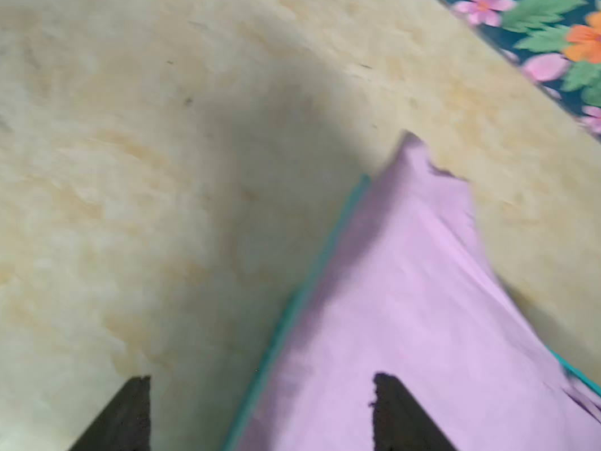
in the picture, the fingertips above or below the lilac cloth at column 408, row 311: below
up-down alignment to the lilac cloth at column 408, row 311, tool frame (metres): down: 0.052
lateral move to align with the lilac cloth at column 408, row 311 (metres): right: 0.067
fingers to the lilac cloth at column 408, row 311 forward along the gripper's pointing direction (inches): 3.1
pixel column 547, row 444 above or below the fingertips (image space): below
